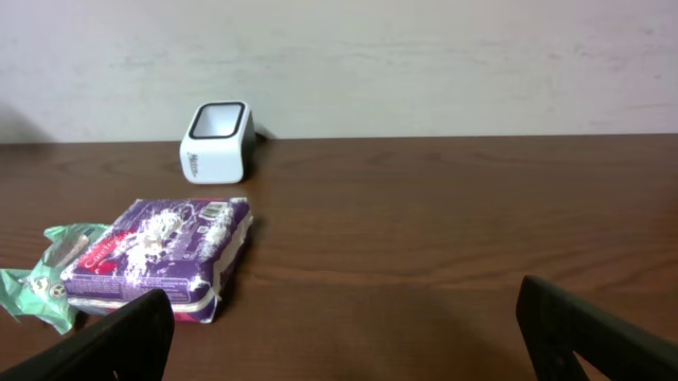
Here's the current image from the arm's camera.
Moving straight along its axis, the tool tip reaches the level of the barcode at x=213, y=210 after 8.9 in.
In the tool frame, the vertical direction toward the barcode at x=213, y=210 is down.
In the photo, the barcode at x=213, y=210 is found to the left of the gripper.
